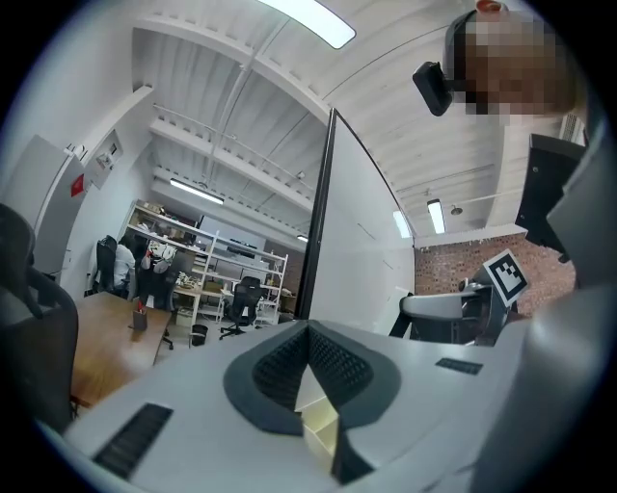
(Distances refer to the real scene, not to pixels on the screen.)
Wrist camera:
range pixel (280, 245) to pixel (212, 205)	2.76 metres
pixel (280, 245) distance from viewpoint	5.59 metres
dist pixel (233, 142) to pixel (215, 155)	0.39 metres
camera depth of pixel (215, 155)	2.04 metres
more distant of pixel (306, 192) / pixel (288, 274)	pixel (288, 274)
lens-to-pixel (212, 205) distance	3.88 metres
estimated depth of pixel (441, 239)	3.28 metres
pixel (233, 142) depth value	2.02 metres
